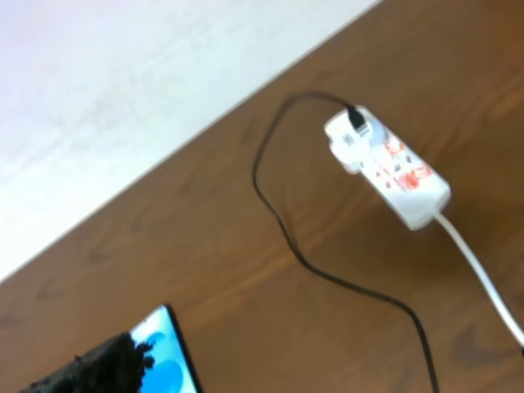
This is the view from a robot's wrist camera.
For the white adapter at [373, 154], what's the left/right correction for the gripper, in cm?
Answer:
Maybe 6.4 cm right.
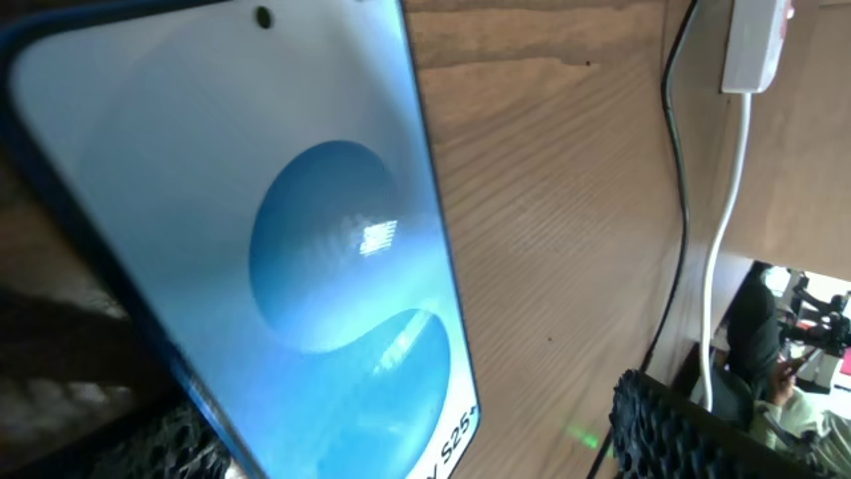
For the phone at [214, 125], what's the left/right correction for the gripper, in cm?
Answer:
Maybe 3.5 cm left.
